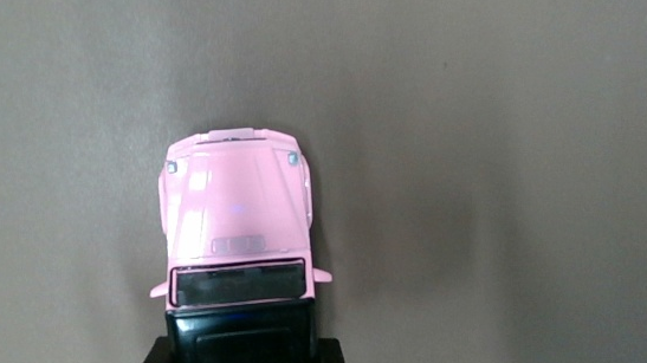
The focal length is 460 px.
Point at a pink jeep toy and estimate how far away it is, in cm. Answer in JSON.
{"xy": [233, 185], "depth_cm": 14.6}
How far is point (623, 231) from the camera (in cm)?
18.9
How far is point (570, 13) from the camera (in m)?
0.181
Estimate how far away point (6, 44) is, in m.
0.174
